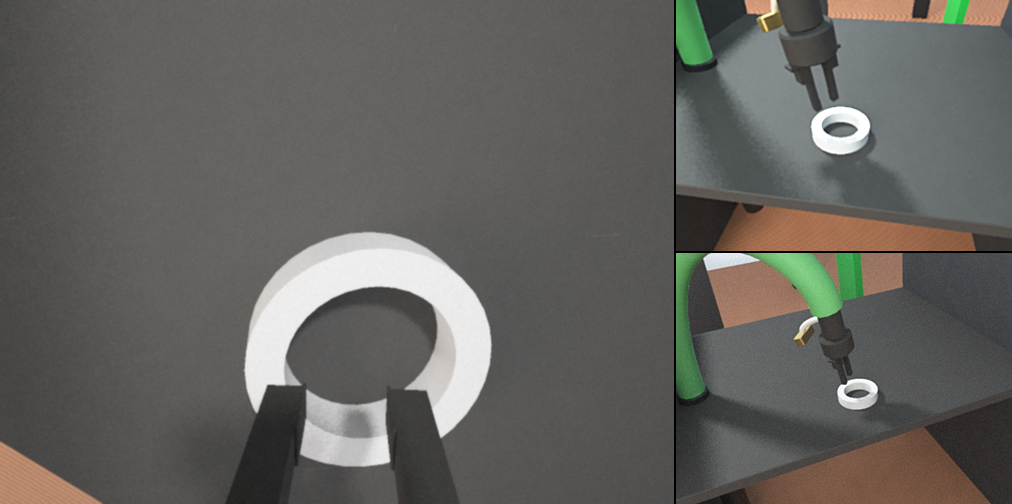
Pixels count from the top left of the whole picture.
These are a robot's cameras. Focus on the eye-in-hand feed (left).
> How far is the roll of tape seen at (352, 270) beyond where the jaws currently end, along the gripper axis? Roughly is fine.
0.04 meters ahead.
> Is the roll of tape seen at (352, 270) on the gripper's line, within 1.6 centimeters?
Nope
